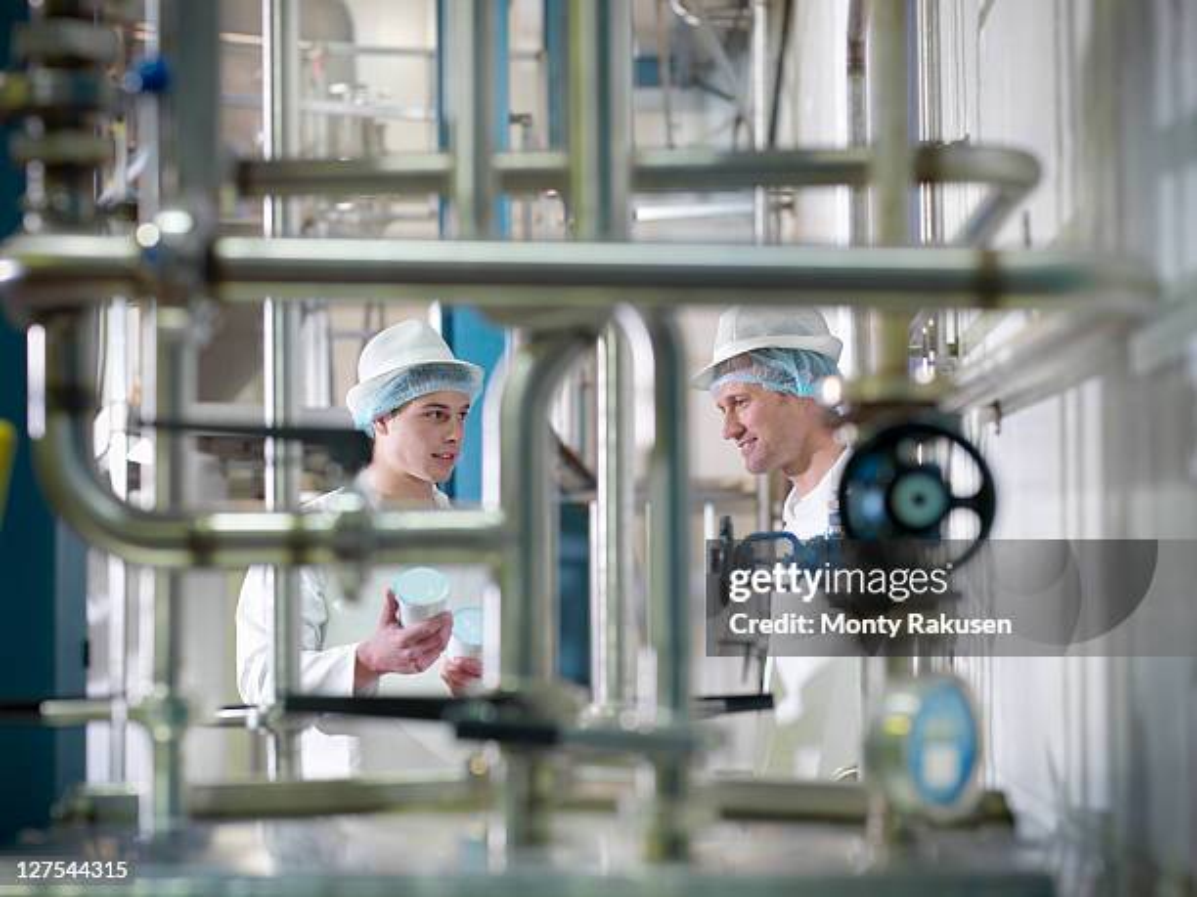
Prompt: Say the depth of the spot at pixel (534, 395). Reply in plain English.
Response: It's about 2.20 m away.

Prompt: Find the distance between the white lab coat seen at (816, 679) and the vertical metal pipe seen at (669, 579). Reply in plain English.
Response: Looks like 1.95 m.

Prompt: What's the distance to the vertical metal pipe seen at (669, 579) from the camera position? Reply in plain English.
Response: I'd estimate 2.15 m.

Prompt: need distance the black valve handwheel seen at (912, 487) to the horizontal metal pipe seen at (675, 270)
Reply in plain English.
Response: It's about 0.32 m.

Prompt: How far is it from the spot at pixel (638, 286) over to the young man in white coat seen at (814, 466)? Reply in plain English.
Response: It comes to 2.40 m.

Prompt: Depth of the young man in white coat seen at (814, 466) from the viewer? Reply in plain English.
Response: Its depth is about 4.49 m.

